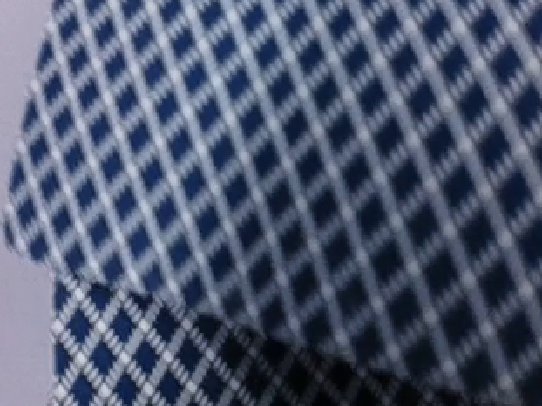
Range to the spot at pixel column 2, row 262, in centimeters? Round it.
Approx. 59 centimeters
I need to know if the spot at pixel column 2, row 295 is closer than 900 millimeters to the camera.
Yes
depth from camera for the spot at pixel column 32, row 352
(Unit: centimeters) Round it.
Approx. 62 centimeters
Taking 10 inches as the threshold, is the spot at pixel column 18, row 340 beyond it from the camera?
Yes
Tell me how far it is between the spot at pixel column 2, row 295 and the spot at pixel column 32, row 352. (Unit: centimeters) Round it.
Approx. 8 centimeters
